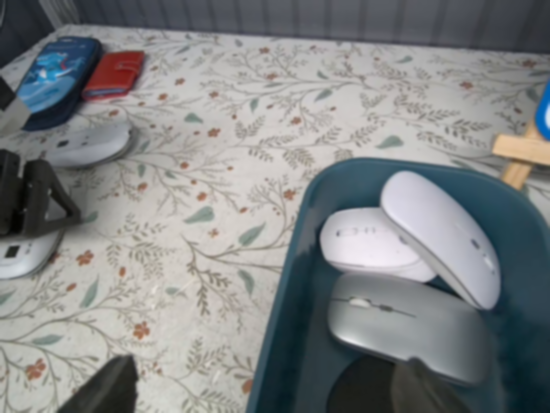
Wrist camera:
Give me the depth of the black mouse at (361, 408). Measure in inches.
It's about 8.5 inches away.
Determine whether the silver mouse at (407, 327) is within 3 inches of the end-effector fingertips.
no
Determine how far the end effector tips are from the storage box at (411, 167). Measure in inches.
Distance is 8.6 inches.
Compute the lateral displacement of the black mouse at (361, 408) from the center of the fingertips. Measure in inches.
Roughly 2.4 inches to the right for the black mouse at (361, 408).
